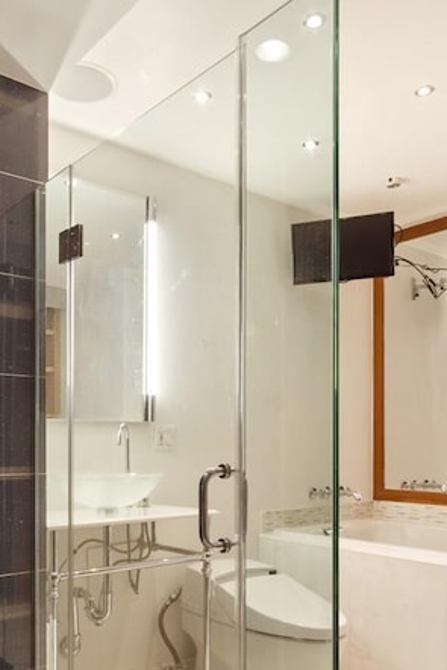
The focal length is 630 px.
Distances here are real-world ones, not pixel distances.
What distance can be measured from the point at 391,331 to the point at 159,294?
2.55 metres

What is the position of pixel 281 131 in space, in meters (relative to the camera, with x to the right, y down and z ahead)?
(0.11, -0.40, 1.41)

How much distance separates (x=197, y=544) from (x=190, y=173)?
39.1 inches

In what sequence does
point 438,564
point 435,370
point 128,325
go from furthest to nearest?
1. point 435,370
2. point 438,564
3. point 128,325

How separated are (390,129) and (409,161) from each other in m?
0.37

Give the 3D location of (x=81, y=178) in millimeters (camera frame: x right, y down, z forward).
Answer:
(-464, -481, 2119)

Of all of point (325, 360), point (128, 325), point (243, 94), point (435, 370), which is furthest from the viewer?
point (435, 370)

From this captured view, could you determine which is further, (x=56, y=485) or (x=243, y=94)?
(x=56, y=485)

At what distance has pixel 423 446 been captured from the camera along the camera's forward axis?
386cm

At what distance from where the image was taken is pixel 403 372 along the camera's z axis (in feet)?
13.2

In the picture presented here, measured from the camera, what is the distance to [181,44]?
2.14m

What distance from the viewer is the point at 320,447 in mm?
1247

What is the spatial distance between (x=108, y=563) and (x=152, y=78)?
1579mm

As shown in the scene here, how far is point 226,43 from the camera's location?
6.48ft

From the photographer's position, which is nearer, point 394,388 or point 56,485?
point 56,485

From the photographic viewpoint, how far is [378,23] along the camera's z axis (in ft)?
7.66

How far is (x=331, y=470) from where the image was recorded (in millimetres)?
1235

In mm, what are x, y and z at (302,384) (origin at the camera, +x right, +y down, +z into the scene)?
(160, 112, 1305)

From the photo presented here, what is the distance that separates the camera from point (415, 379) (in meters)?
3.99

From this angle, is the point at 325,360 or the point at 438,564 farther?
the point at 438,564

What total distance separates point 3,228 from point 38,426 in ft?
2.06

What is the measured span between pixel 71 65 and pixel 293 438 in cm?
146

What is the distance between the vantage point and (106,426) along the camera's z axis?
6.46 feet
